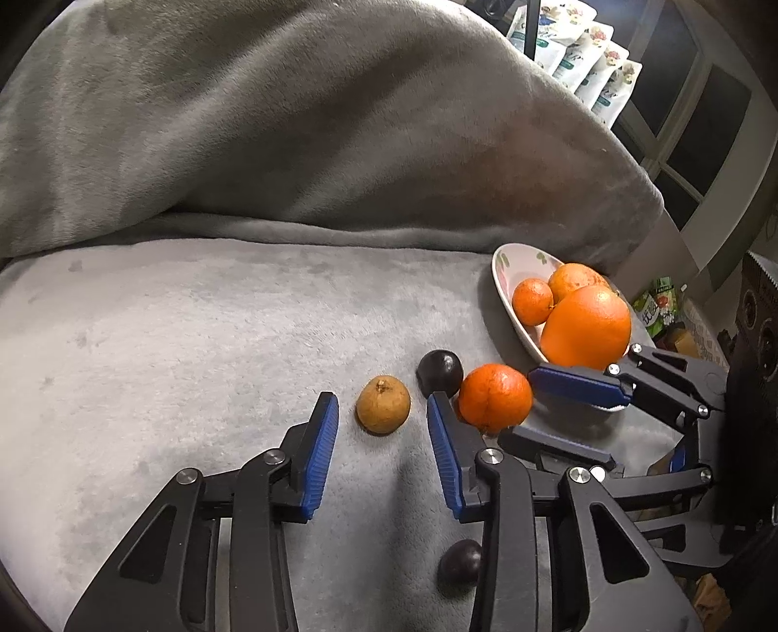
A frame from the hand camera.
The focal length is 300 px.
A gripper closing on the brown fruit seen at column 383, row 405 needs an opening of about twenty-eight millimetres.
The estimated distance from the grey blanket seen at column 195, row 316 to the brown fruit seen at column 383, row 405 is one hundred eleven millimetres.
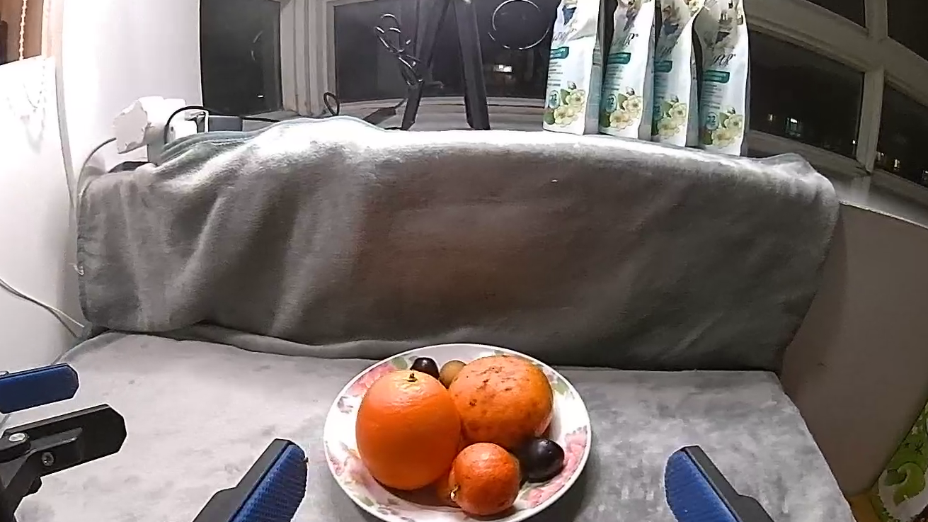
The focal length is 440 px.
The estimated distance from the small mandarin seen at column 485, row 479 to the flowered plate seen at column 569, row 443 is eighty-one millimetres.
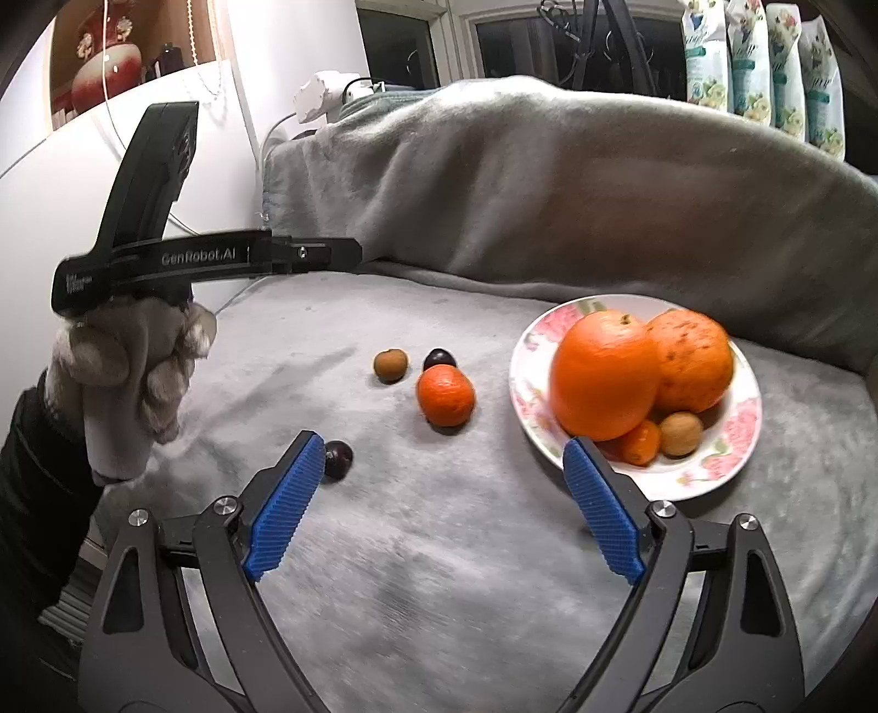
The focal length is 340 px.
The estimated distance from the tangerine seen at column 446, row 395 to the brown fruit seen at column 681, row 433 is one hundred forty-four millimetres.
